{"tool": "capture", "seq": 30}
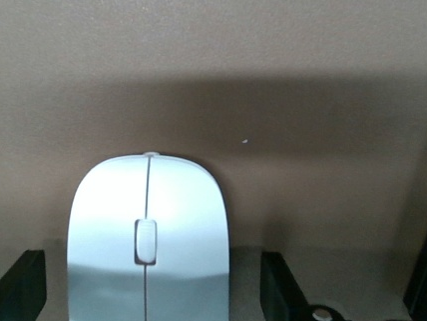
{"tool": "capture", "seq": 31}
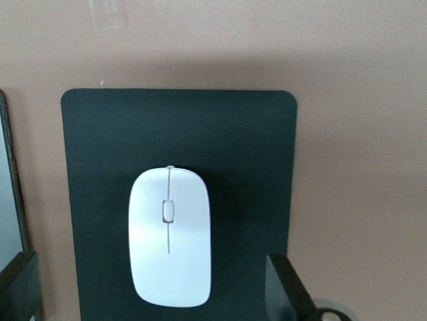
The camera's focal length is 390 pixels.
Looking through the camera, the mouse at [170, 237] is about 0.266 meters away.
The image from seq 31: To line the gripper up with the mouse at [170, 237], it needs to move 0.005 meters right.
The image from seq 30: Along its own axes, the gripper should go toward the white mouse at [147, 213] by 0.000 meters left and 0.031 meters up.
